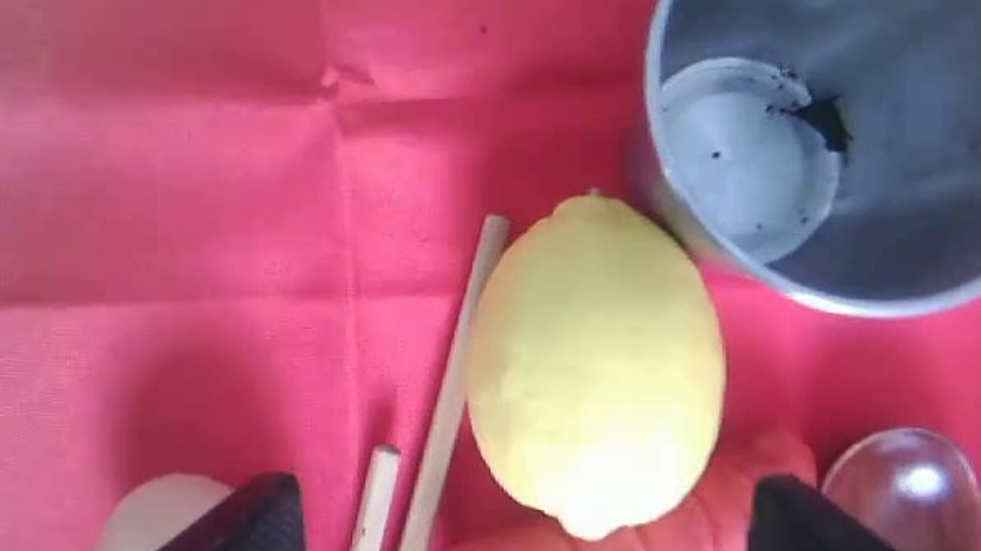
<question>To centre the red cloth at pixel <199, 160> in the photo, should the camera be panned left or right?
a) right
b) left</question>
<answer>b)</answer>
<question>Which way, left or right, should the view swing so the shot moves off the egg at pixel <153, 520> and onto the steel cup at pixel <856, 127>?
a) left
b) right</question>
<answer>b)</answer>
<question>Would nudging the spoon at pixel <904, 495> a little to the left in the camera's view make the gap between the spoon at pixel <904, 495> and the gripper smaller or larger?
a) smaller
b) larger</question>
<answer>a)</answer>
<question>With x set to the spoon at pixel <904, 495>'s center column, would img[:, :x] contain the egg at pixel <153, 520>'s center?
a) yes
b) no</question>
<answer>a)</answer>
<question>If the gripper slid straight sideways into the steel cup at pixel <856, 127>, which side of the steel cup at pixel <856, 127>, as the camera sees it, would take the hit, left or right?
a) left
b) right</question>
<answer>a)</answer>
<question>Looking from the bottom of the picture upward, is the steel cup at pixel <856, 127> seen earlier than the spoon at pixel <904, 495>?
a) yes
b) no</question>
<answer>b)</answer>
